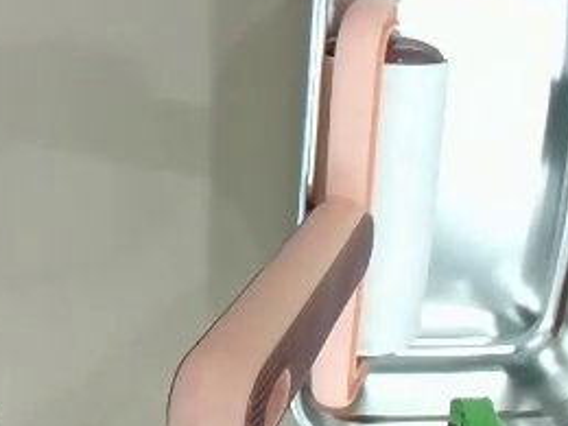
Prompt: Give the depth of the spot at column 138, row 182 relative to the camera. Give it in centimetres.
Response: 28.5cm.

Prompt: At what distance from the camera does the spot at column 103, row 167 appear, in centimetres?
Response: Its depth is about 28.1cm.

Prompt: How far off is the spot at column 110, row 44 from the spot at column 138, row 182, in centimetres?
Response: I'd say 5.1cm.

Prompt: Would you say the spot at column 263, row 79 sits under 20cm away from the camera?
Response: nope

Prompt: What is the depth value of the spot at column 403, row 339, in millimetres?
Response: Close to 266mm.

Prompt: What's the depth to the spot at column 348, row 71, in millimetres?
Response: It's roughly 221mm from the lens.

